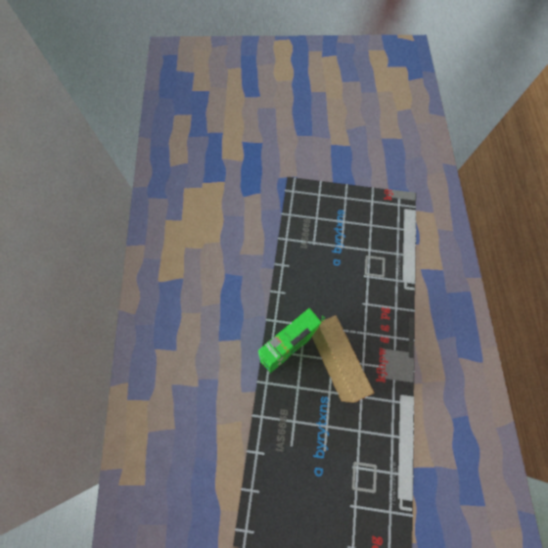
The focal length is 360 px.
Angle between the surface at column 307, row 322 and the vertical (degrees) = 90
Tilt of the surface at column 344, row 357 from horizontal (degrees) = 0
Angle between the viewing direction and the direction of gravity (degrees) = 19
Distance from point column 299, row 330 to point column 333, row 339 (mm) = 68
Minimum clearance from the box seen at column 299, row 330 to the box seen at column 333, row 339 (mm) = 6
